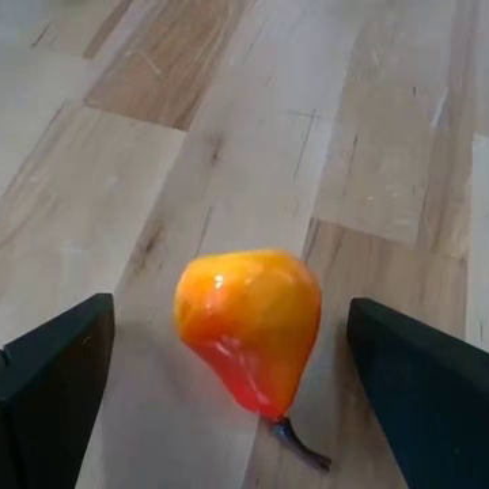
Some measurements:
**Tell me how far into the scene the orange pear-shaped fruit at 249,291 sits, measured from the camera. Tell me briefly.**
The z-distance from the camera to the orange pear-shaped fruit at 249,291 is 8.6 cm.

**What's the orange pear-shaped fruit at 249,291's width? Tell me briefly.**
The width of the orange pear-shaped fruit at 249,291 is 3.0 cm.

